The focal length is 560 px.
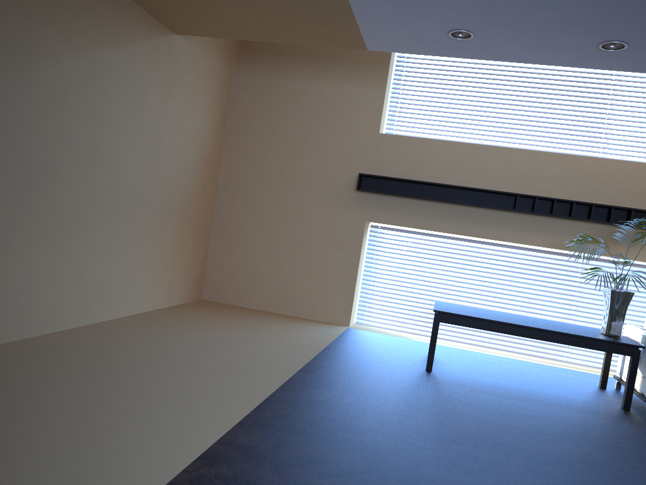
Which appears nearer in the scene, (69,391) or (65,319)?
(69,391)

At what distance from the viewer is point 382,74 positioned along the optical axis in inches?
282

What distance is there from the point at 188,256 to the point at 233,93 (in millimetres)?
2314

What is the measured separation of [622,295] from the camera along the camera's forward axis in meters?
5.37

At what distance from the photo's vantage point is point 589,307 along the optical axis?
23.0 ft

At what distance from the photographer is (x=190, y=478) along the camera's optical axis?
2577 mm

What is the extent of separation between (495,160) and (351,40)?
2.58 metres

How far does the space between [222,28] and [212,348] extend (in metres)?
3.12

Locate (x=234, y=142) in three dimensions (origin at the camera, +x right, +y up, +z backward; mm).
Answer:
(-1197, 1560, -7605)

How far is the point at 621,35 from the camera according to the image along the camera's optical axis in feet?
14.1

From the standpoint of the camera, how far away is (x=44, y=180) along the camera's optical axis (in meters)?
4.40

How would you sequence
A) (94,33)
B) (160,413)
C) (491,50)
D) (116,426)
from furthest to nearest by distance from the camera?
(491,50), (94,33), (160,413), (116,426)

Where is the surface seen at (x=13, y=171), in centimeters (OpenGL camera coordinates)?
(-226, 63, -408)

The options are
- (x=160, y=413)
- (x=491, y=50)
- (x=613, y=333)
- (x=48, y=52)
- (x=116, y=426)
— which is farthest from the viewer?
(x=613, y=333)

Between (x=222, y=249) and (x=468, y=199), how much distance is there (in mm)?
3326

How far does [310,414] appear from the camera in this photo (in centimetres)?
369

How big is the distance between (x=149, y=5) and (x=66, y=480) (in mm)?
4350

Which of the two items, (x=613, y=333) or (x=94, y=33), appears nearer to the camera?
(x=94, y=33)

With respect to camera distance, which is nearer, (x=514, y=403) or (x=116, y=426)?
(x=116, y=426)

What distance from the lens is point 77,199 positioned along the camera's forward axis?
190 inches

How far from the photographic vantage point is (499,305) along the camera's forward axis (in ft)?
23.8

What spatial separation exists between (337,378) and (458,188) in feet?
10.9

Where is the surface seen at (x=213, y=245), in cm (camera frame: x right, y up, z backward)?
(-151, 16, -770)
